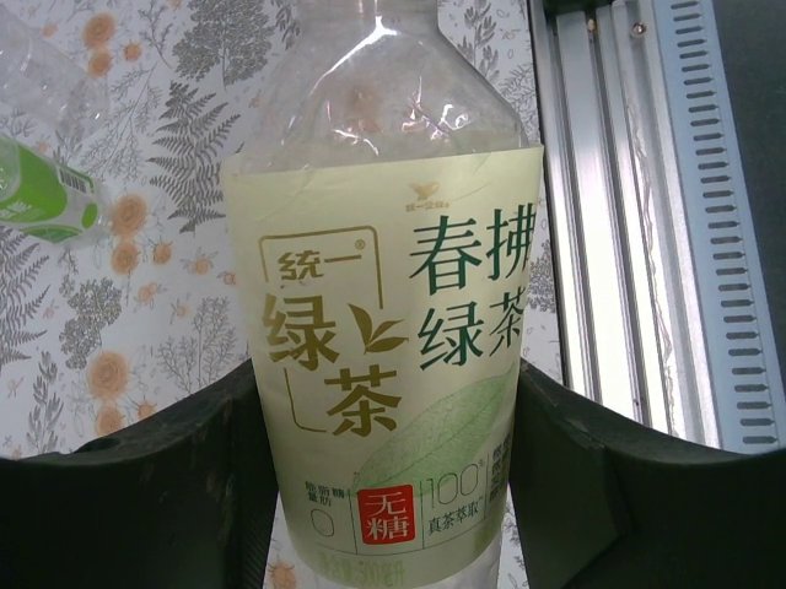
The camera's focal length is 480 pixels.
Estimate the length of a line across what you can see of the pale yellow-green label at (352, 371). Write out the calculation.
Physical span ≈ 5.6 cm
Endpoints: (256, 374), (518, 366)
Span in the image = √((518 − 256)² + (374 − 366)²) = 262 px
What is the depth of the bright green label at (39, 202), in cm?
40.1
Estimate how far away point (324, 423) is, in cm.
9.4
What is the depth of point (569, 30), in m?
0.382
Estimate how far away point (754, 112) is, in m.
0.340
